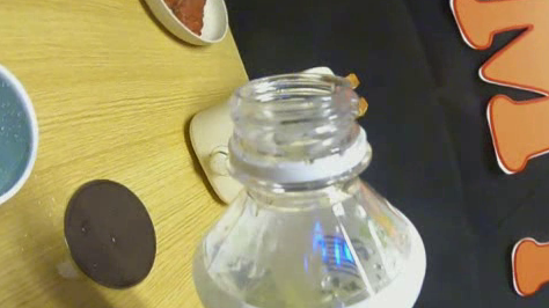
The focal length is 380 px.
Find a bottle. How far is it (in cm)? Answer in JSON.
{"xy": [311, 263], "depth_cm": 8.0}
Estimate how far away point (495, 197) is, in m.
0.605
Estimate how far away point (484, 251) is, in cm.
63.9
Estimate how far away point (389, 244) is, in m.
0.087
